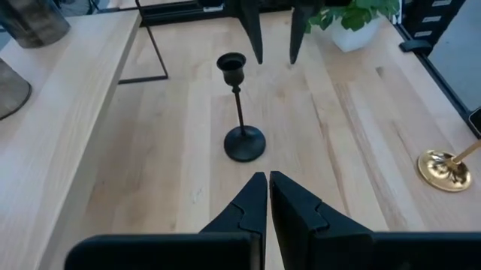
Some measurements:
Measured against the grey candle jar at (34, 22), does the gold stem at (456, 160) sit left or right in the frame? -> Right.
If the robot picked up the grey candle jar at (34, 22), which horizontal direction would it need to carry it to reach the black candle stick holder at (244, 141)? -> Right.
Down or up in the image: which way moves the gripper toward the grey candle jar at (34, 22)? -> Up.
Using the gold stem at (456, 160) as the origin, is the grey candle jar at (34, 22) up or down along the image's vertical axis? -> Up.
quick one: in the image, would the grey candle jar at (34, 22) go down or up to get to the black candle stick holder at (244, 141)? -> Down.
